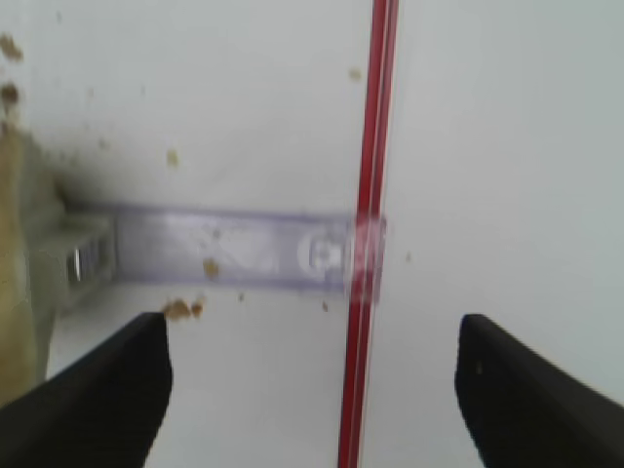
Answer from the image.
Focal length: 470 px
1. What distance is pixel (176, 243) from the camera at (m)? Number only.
0.213
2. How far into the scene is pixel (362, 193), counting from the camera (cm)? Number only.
21.1
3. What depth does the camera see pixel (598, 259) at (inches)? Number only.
8.7
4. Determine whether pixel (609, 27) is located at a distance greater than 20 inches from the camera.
no
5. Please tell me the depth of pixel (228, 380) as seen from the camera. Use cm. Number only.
23.1
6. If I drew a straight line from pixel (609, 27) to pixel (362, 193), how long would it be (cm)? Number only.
12.3
